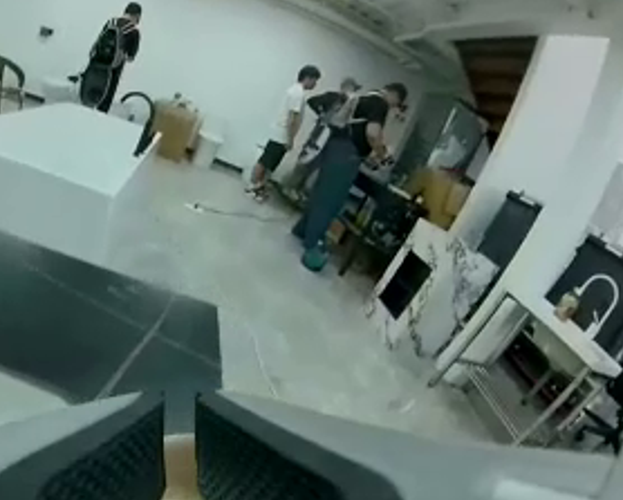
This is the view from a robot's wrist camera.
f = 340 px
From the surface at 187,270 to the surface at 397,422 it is 1.43 metres.
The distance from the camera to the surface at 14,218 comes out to 0.88 metres.
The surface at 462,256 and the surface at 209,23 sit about 3.99 metres from each other.
